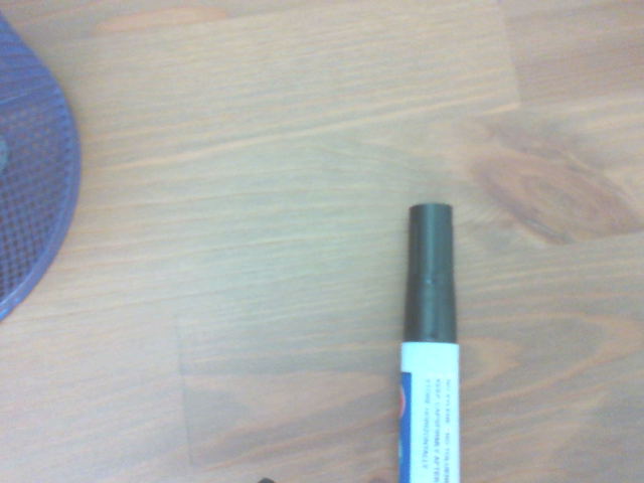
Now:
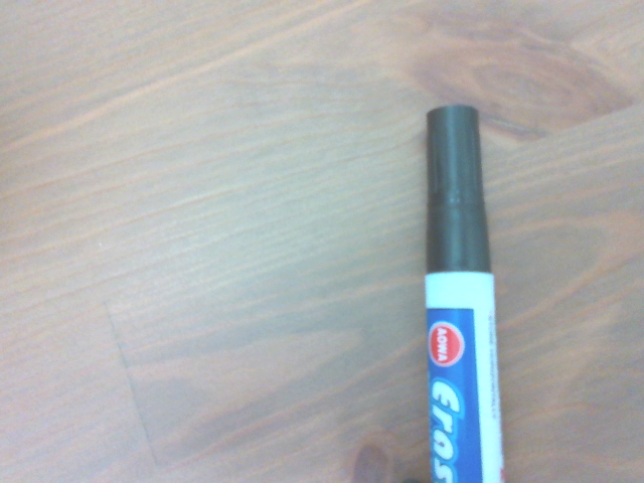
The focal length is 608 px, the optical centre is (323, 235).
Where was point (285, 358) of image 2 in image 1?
[321, 391]
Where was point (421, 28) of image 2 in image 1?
[482, 135]
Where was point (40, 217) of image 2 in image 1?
[137, 231]
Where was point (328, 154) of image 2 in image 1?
[388, 224]
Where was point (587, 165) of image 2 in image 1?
[602, 276]
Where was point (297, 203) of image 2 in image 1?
[354, 260]
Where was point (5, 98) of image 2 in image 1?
[125, 124]
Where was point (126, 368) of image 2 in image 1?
[185, 373]
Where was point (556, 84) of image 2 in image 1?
[588, 203]
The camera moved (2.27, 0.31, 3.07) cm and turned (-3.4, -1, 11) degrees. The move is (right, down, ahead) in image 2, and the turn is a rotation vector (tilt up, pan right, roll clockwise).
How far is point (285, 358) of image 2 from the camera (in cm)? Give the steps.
Match in image 1: (321, 391)
Lens distortion: small
Without the rotation = (321, 391) rotated by (3.4, 1, -11) degrees = (358, 350)
Disparity in x = 358 - 285 = 73 px
Pixels from centre = 358 - 323 = 35 px
Depth = (focal length * move right - pixels from centre * move ahead) / disparity = (608 * 2.27 - 35 * 3.07) / 73 = (1380.16 - 107.45) / 73 = 1272.71 / 73 = 17.4 cm
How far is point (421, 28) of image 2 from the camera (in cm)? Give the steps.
Match in image 1: (482, 135)
Lens distortion: small
Without the rotation = (482, 135) rotated by (3.4, 1, -11) degrees = (470, 67)
Disparity in x = 470 - 421 = 49 px
Pixels from centre = 470 - 323 = 147 px
Depth = (focal length * move right - pixels from centre * move ahead) / disparity = (608 * 2.27 - 147 * 3.07) / 49 = (1380.16 - 451.29) / 49 = 928.87 / 49 = 19.0 cm
